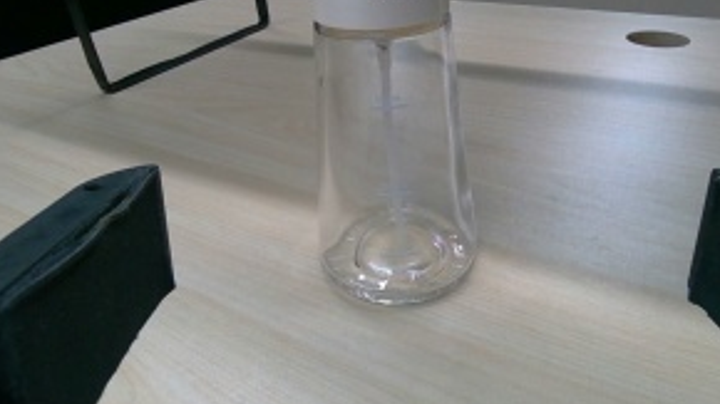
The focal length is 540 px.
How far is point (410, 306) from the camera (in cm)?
20.5
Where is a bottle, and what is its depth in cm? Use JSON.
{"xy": [393, 157], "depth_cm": 18.2}
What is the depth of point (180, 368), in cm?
18.5
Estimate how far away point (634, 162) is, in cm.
28.8
